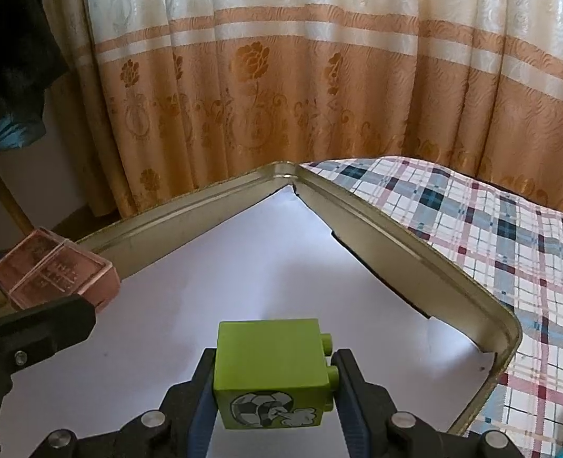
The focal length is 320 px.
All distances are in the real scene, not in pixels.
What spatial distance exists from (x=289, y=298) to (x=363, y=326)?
1.86 inches

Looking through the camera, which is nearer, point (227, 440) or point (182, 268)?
point (227, 440)

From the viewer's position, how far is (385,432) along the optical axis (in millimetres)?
67

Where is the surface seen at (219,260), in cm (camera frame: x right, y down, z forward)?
(-4.0, 2.0, 20.9)

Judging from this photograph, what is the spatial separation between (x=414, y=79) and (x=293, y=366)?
1.645 feet

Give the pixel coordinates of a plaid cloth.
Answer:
(561, 290)

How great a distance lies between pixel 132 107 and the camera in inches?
31.54

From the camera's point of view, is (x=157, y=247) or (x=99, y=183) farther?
(x=99, y=183)

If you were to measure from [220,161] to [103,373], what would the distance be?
69.5 cm

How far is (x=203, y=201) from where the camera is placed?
215 millimetres

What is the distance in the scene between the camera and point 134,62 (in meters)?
0.72

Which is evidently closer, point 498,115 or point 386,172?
point 386,172

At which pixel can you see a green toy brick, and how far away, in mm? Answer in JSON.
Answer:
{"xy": [271, 364], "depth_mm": 100}

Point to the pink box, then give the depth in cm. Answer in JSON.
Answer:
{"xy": [56, 275], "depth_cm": 11.2}

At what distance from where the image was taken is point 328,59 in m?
0.48

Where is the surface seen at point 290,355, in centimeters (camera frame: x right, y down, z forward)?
(0.3, 4.2, 10.3)

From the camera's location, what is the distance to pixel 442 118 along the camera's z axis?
0.45 m

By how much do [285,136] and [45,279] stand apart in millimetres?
647

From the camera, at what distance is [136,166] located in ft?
3.04

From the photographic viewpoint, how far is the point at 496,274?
214mm
